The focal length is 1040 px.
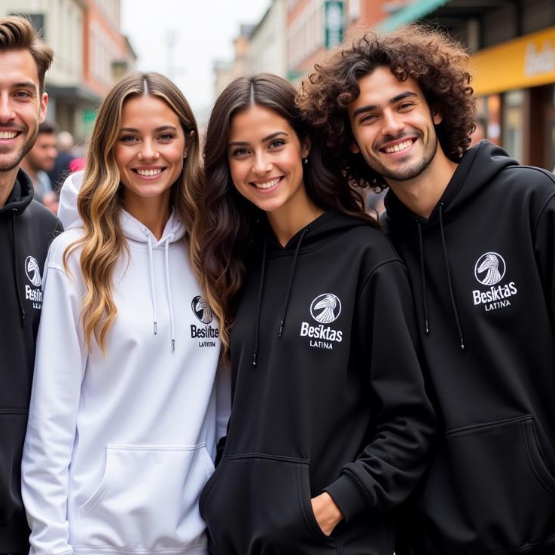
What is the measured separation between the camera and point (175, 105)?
306 centimetres

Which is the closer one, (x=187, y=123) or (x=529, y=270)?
(x=529, y=270)

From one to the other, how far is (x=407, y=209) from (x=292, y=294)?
1.28ft

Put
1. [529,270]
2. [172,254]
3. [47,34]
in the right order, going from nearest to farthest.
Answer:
1. [529,270]
2. [172,254]
3. [47,34]

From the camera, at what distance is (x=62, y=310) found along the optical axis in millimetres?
2824

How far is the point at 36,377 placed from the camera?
279 cm

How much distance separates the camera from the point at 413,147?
9.18ft

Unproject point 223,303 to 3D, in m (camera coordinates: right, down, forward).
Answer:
(-0.16, 0.07, 3.01)

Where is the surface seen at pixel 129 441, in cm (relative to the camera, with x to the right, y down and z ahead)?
(-40, 45, 281)

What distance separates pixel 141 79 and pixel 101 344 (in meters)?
0.80

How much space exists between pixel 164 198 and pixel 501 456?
1.26 m

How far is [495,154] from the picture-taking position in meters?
2.84

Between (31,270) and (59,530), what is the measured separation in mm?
747

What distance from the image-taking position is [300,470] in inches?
104

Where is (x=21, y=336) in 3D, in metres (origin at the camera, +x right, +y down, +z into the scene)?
(-0.71, 0.16, 2.87)

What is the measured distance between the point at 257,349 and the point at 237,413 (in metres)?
0.18

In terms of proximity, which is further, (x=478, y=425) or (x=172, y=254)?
(x=172, y=254)

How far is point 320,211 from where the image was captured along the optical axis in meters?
3.00

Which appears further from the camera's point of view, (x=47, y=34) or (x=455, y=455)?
(x=47, y=34)

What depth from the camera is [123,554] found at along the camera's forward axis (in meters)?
2.78

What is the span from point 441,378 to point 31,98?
55.2 inches

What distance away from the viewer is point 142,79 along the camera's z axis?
3062 mm

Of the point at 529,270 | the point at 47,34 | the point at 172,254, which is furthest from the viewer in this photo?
the point at 47,34
